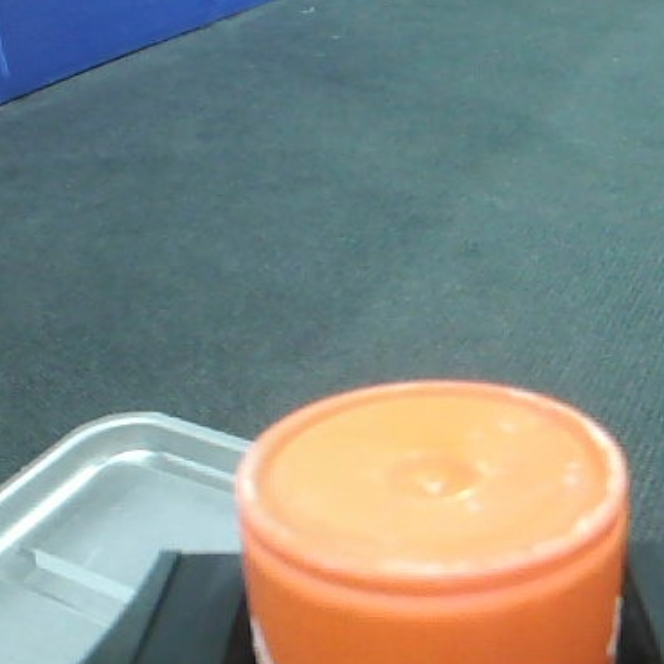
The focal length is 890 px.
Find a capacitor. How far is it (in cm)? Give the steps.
Pixel: (438, 504)
Edge pixels: (249, 603), (619, 603)
Apparent size = 619 - 249 = 370 px
Actual size ≈ 3.5 cm
Distance from the camera = focal length · actual size / apparent size = 890 · 3.5 / 370 = 8.4 cm
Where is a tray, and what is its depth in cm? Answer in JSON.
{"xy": [15, 576], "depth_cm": 19.2}
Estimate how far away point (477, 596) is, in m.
0.074
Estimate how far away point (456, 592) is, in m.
0.074
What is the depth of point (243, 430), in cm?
23.7
